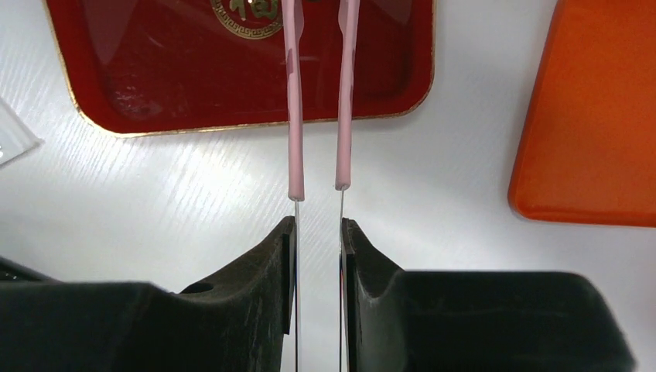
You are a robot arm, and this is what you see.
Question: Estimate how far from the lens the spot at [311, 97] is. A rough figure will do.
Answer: 24 cm

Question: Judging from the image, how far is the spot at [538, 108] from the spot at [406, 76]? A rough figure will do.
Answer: 11 cm

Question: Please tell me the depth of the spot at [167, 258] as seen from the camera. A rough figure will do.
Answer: 27 cm

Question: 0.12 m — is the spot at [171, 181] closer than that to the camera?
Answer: No

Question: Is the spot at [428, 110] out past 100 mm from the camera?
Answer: Yes

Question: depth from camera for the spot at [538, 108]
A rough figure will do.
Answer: 27 cm

